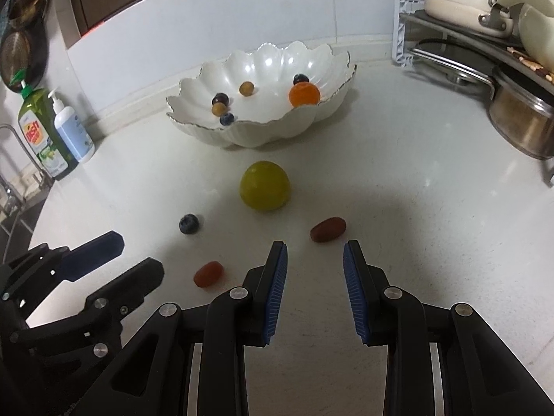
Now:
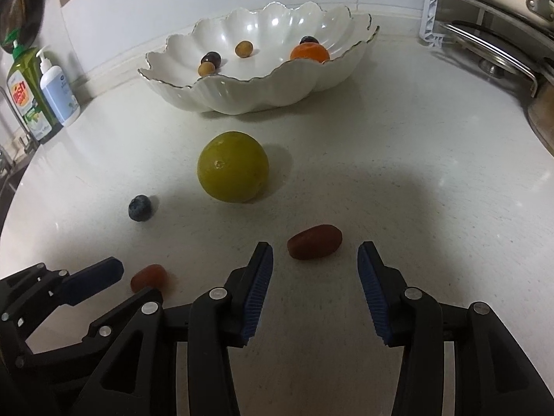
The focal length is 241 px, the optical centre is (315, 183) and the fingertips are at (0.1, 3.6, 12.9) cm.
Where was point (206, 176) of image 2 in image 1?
[249, 195]
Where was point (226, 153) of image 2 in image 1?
[260, 177]
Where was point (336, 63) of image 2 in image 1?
[328, 102]
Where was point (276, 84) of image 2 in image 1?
[286, 124]
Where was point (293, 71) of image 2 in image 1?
[298, 114]
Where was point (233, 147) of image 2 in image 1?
[264, 172]
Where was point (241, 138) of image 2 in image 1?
[269, 165]
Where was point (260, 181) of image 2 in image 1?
[285, 197]
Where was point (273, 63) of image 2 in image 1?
[272, 100]
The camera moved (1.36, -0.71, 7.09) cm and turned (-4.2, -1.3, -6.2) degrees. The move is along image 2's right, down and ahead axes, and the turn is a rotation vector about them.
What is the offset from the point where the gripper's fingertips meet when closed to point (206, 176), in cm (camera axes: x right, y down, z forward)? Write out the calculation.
Match in image 1: (249, 195)
Lens distortion: too large to triangulate
Depth: about 14.3 cm
Right of the camera: about -6.9 cm
Down from the camera: about -0.4 cm
Offset = (right, down, depth) - fingertips = (-6.9, -0.4, 14.3) - (0.1, 3.6, 12.9) = (-7.0, -4.0, 1.4) cm
Would the fingertips close on that exact spot? no
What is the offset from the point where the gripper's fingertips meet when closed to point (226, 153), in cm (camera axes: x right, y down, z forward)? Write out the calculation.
Match in image 1: (260, 177)
Lens distortion: too large to triangulate
Depth: about 14.0 cm
Right of the camera: about -5.5 cm
Down from the camera: about -1.8 cm
Offset = (right, down, depth) - fingertips = (-5.5, -1.8, 14.0) - (0.1, 3.6, 12.9) = (-5.6, -5.4, 1.1) cm
Would the fingertips close on that exact spot? no
